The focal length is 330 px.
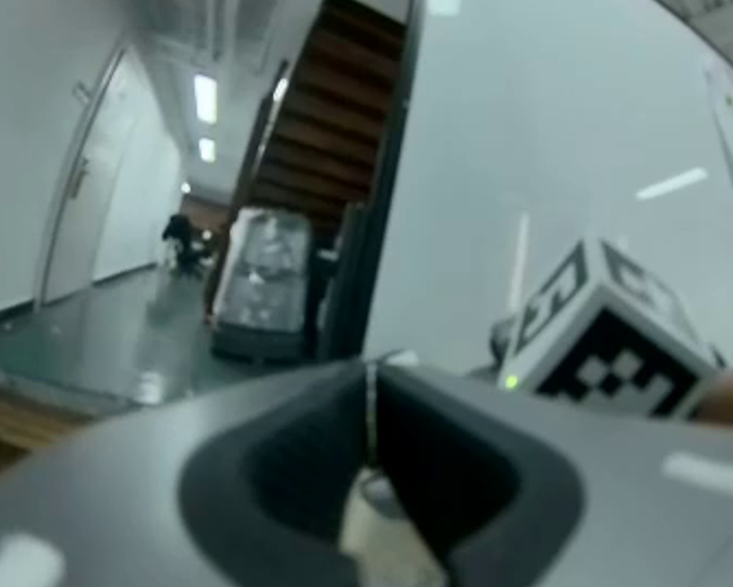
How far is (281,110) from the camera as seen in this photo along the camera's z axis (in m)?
2.383

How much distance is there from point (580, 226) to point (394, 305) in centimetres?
25.5

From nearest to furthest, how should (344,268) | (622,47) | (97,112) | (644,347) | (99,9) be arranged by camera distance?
(644,347)
(344,268)
(622,47)
(99,9)
(97,112)

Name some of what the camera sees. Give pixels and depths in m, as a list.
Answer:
- distant staircase [327, 101]: 2.440 m
- white panel [563, 121]: 0.348 m

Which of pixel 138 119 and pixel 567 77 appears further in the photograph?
pixel 138 119

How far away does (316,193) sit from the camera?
9.700ft

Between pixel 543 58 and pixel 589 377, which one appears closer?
pixel 589 377

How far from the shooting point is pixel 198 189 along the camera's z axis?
3.654m

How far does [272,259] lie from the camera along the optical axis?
2.416 meters

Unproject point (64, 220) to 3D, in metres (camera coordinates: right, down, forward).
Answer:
(-2.213, -0.393, 1.888)

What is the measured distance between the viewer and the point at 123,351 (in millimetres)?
1861

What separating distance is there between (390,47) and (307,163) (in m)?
1.252

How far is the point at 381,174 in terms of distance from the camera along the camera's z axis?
31.5 cm

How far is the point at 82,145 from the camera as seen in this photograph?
1787 millimetres

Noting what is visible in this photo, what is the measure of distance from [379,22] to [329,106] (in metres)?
0.857

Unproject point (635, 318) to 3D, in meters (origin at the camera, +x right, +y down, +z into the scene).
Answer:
(0.089, 0.013, 0.095)

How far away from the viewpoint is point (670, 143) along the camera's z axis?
1.291 feet

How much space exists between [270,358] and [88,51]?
2414 millimetres
